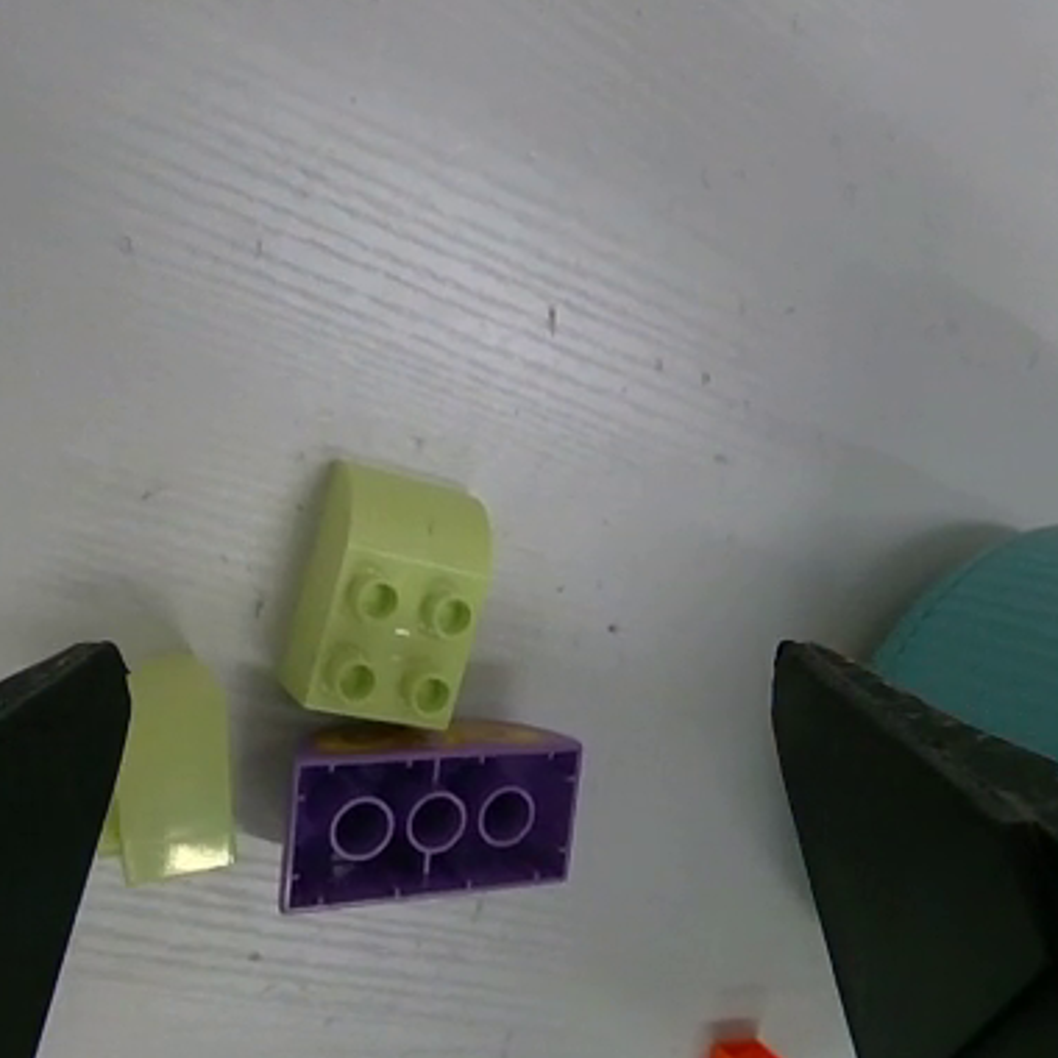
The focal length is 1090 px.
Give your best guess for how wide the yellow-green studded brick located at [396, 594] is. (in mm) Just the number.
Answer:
38
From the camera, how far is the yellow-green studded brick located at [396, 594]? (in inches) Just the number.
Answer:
8.1
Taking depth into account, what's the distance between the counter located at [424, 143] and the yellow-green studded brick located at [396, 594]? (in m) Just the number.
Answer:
0.091
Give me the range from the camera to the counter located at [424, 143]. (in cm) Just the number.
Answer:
21.8
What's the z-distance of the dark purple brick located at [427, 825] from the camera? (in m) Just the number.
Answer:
0.225
